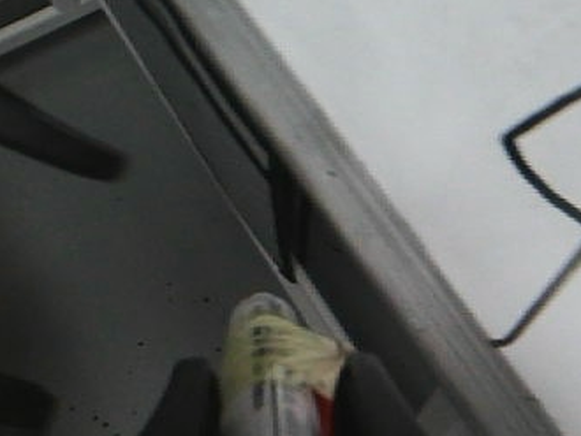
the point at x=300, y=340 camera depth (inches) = 6
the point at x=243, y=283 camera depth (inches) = 48
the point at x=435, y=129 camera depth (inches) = 9
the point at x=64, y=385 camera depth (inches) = 47
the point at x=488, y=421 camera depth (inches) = 9
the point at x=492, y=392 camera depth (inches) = 9
